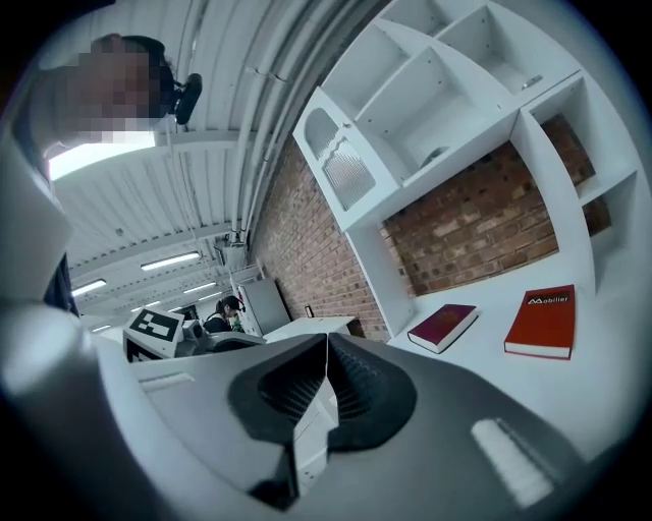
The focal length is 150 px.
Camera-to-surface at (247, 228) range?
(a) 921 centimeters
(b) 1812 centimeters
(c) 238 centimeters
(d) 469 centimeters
c
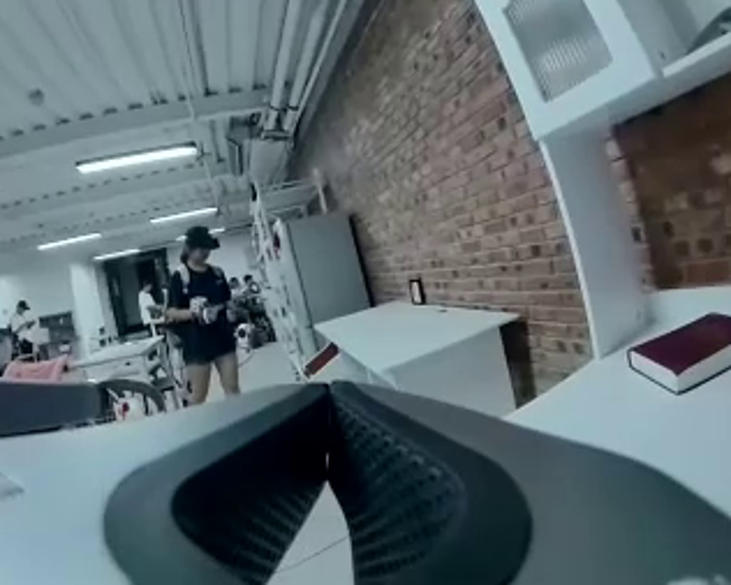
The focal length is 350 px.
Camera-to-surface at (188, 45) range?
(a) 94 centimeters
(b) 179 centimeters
b
